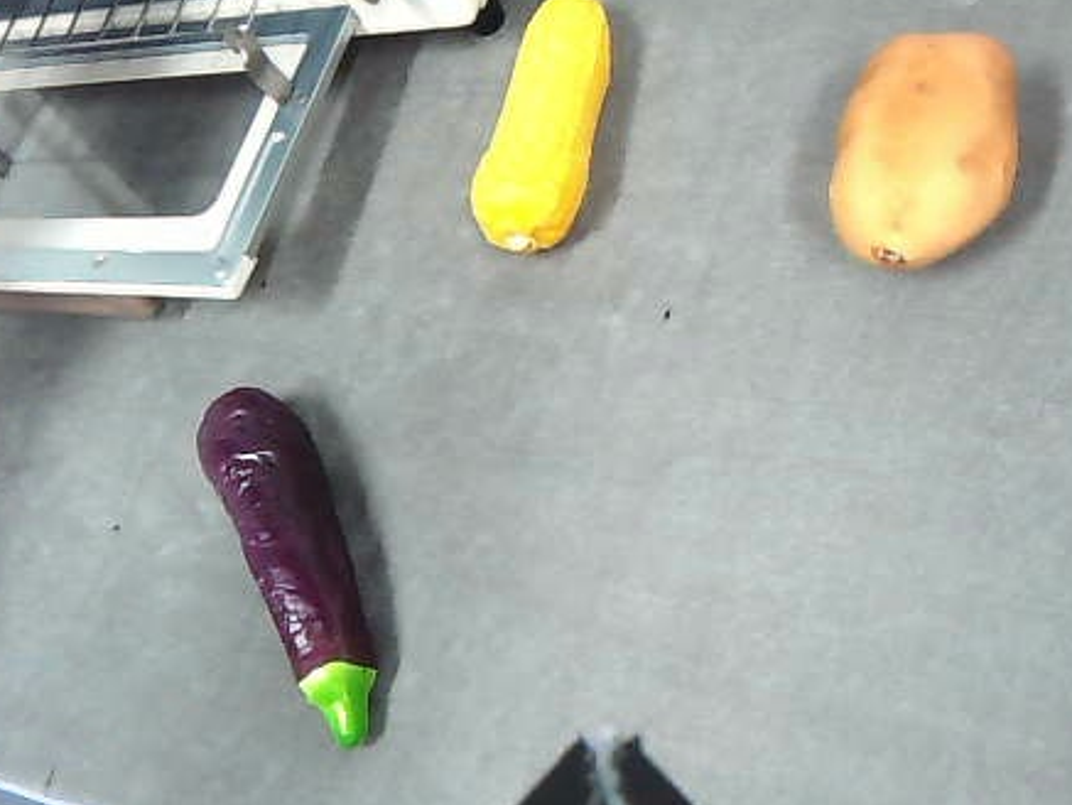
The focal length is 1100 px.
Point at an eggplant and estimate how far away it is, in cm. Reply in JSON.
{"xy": [258, 455], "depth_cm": 45.7}
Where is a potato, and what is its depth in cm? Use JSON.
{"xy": [928, 131], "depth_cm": 38.0}
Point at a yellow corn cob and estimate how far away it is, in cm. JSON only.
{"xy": [531, 180], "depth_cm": 45.9}
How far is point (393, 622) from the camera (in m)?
0.452
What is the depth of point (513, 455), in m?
0.460
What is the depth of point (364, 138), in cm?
55.9
